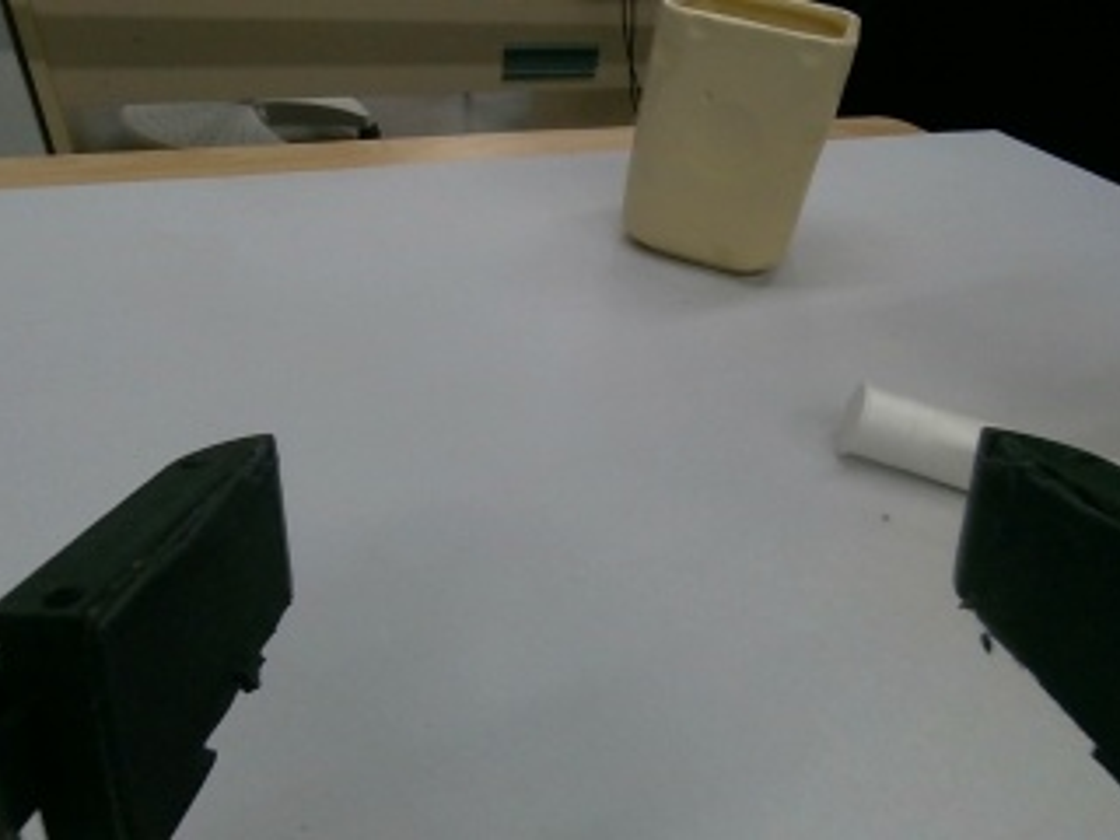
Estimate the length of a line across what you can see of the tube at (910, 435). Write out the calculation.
Actual size ≈ 2.4 cm
Endpoints: (900, 469), (921, 402)
Apparent size = √((921 - 900)² + (469 - 402)²) = 70 px
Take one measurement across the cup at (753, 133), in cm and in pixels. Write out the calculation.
Actual size ≈ 8.2 cm
Endpoints: (637, 112), (823, 146)
Apparent size = √((823 - 637)² + (146 - 112)²) = 189 px
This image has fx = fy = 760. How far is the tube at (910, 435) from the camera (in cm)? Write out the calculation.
Distance from the camera = focal length × actual size / apparent size = 760 × 2.4 / 70 = 26.1 cm
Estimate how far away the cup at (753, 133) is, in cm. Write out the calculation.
Distance from the camera = focal length × actual size / apparent size = 760 × 8.2 / 189 = 33.0 cm
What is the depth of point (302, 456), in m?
0.242
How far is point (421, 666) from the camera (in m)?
0.189
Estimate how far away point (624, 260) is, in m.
0.370
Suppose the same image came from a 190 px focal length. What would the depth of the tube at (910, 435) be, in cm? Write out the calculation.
Distance from the camera = focal length × actual size / apparent size = 190 × 2.4 / 70 = 6.5 cm
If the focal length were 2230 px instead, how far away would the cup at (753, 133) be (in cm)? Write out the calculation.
Distance from the camera = focal length × actual size / apparent size = 2230 × 8.2 / 189 = 96.8 cm
